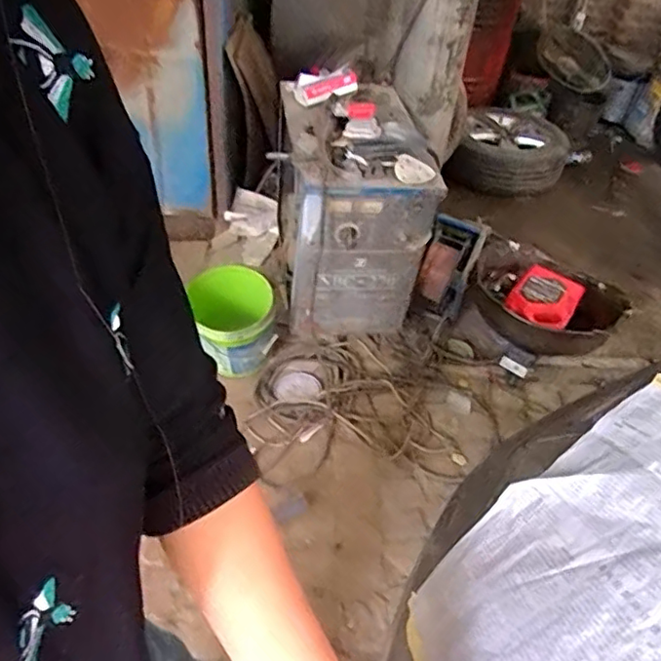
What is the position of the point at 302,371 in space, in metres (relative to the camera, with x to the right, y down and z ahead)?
(-0.087, 0.129, 1.836)

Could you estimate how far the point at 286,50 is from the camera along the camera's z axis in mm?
2572

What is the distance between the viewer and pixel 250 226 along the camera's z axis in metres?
2.290

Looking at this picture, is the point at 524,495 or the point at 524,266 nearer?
the point at 524,495

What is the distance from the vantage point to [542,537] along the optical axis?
1.823ft

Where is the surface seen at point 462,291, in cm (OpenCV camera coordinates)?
(43.5, -12.7, 194.1)

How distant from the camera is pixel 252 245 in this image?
7.479 ft

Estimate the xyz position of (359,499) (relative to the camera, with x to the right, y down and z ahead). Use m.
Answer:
(0.076, 0.448, 1.562)

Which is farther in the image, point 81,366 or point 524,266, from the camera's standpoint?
point 524,266

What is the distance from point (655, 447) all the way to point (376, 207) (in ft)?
3.703

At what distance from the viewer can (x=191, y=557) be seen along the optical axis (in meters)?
0.404

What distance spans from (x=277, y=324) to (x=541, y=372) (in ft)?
2.816

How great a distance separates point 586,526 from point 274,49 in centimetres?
257.0

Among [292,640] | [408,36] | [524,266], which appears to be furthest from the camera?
[524,266]

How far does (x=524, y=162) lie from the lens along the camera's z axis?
2652 mm

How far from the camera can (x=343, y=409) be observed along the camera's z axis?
174.0 centimetres

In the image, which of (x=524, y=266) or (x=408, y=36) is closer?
(x=408, y=36)

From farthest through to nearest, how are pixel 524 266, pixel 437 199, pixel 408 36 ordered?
pixel 524 266
pixel 408 36
pixel 437 199

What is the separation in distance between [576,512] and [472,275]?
56.11 inches

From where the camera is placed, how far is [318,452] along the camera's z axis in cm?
168.1

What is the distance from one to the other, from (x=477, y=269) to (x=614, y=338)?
2.078 feet

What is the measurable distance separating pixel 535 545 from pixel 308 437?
1188 mm

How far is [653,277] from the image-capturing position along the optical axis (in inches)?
91.41
